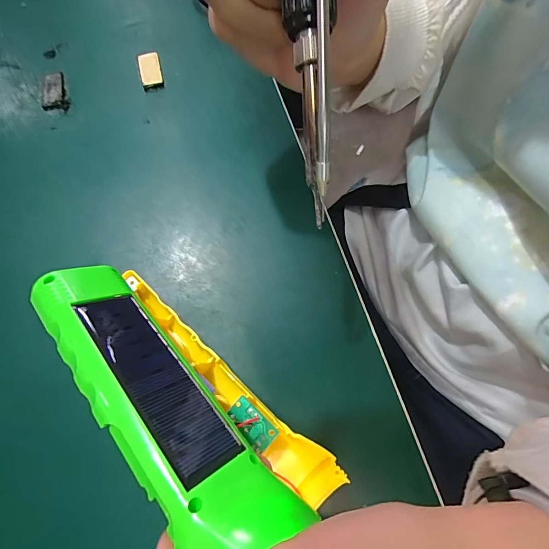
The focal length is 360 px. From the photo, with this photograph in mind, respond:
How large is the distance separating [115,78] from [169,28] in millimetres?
64

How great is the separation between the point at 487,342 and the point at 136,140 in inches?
11.47

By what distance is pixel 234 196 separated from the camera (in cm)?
24.6

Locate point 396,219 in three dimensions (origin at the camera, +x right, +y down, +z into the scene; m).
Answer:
(0.107, -0.048, 0.316)

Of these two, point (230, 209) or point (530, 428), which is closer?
point (530, 428)

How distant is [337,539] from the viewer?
0.309ft

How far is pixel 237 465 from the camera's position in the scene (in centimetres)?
13.1

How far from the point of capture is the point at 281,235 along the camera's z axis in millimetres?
236

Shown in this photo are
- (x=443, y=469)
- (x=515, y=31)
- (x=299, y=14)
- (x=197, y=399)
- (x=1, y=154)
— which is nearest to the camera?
(x=299, y=14)

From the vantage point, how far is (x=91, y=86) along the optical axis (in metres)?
0.272

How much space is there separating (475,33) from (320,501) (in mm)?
306

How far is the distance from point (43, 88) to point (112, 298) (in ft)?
0.650

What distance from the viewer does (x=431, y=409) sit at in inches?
13.09

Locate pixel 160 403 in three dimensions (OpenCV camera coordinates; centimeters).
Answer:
(-4.4, 5.0, 14.0)

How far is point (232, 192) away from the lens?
24.7cm

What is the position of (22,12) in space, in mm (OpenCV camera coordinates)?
(-202, -211, 291)

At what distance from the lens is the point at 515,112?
0.214 m

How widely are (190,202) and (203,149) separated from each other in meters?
0.042

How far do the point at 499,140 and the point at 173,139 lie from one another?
0.219 m

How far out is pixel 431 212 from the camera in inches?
10.60

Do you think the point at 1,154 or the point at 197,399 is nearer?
the point at 197,399

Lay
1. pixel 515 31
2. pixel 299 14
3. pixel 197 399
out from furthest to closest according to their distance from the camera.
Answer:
pixel 515 31, pixel 197 399, pixel 299 14

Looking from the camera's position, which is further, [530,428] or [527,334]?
[527,334]
